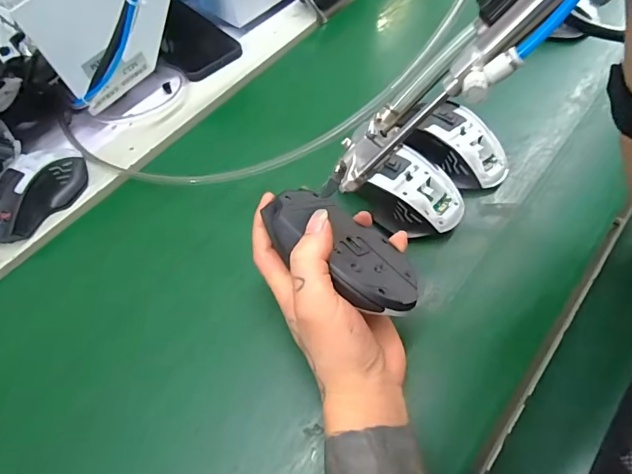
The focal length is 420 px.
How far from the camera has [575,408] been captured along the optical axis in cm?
28.9

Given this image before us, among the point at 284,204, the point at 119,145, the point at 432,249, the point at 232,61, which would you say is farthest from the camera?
the point at 232,61

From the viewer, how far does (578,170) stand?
41.5 cm

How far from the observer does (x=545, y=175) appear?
16.16 inches

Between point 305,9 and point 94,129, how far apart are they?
11.86 inches

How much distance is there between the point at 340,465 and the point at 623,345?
0.228 metres

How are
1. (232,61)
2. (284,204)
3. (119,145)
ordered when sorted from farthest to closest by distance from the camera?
(232,61) → (119,145) → (284,204)

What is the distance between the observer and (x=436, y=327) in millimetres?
346

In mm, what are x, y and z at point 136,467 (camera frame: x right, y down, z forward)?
(-129, 165, 302)

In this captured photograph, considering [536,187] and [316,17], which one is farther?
[316,17]

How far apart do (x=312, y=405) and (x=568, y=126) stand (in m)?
0.368

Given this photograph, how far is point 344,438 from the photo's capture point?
235 millimetres

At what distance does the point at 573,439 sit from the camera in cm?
28.1

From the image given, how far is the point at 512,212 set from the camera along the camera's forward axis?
15.40 inches

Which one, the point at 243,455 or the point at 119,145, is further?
the point at 119,145

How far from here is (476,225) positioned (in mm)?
386

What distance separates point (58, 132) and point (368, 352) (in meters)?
0.432

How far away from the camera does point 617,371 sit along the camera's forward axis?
30.2cm

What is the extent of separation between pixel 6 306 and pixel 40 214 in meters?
0.087

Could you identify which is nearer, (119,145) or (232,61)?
(119,145)

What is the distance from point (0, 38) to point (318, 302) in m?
0.413

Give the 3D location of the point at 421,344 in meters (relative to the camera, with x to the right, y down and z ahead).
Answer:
(0.083, 0.084, 0.336)

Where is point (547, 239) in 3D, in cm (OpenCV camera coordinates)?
(20.8, 0.2, 38.6)
